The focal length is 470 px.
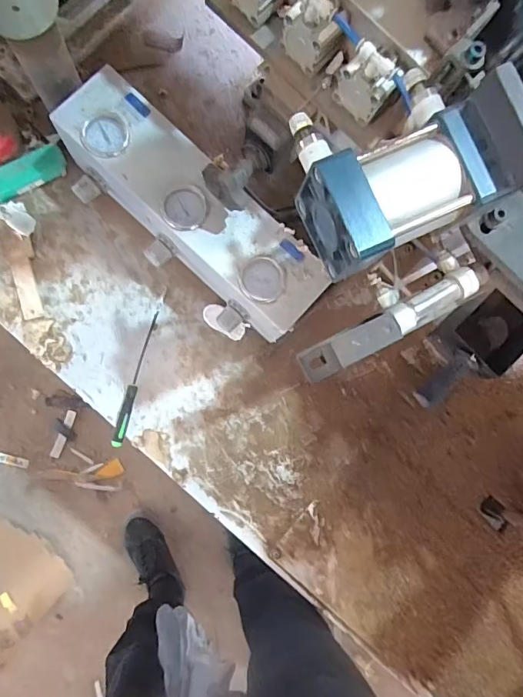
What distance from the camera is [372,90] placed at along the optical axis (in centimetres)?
42.0

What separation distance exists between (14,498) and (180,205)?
3.270 feet

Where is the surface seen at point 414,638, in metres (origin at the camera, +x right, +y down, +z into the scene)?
(0.224, 0.425, 0.681)

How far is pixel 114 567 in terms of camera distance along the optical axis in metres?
1.23

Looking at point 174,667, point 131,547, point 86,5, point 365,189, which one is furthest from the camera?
point 131,547

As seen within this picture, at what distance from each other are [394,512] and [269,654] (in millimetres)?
377

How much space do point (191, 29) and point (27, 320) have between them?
1.633 ft

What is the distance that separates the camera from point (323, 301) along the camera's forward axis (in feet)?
2.30

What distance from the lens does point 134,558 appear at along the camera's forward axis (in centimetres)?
118.8

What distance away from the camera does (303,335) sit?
2.285 feet

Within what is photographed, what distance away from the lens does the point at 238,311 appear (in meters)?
0.62

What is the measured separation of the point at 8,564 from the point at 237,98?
120.0 centimetres

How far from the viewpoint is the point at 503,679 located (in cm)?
68.8

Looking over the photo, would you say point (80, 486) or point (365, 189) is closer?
point (365, 189)

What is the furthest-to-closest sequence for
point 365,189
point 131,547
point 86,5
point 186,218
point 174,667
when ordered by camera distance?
point 131,547
point 86,5
point 186,218
point 174,667
point 365,189

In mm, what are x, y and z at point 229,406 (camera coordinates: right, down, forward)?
(-47, 85, 685)

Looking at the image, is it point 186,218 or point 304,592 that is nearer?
point 186,218

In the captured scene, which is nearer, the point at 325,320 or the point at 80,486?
the point at 325,320

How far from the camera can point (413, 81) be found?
1.131 feet

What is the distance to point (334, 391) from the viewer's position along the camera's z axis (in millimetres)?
699

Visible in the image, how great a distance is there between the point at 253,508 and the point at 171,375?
22.7 centimetres

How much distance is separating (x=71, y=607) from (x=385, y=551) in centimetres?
93.4

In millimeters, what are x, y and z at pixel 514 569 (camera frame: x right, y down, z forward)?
(383, 335, 705)
